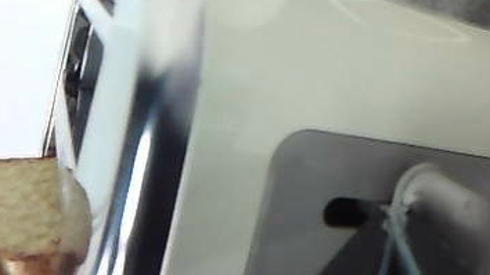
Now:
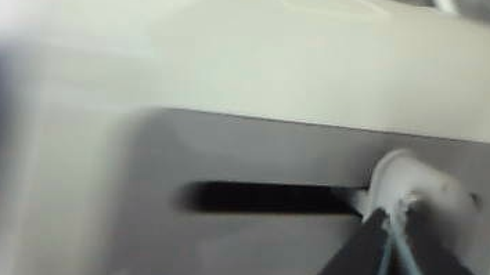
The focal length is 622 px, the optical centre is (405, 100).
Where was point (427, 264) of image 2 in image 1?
on the gripper
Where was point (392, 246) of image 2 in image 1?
on the gripper
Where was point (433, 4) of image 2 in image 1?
out of view
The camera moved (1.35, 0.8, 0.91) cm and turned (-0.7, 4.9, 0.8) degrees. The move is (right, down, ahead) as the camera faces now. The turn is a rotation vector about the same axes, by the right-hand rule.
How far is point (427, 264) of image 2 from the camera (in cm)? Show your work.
In image 1: it moves with the camera, so can't triangulate
Depth by eye: about 10.2 cm
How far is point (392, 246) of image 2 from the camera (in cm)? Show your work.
In image 1: it moves with the camera, so can't triangulate
Depth by eye: about 11.1 cm
